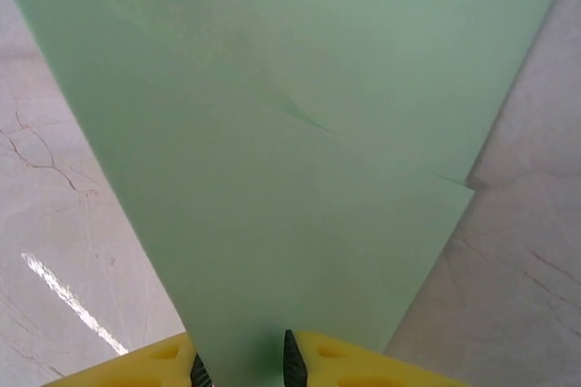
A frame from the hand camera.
Projected onto the approach axis, the distance from the fingertips to the green paper located at (281, 103) comes to 3.3 centimetres.
The in-plane displacement between the gripper axis and the green paper located at (281, 103) amounts to 0.8 centimetres to the right and 4.8 centimetres up.
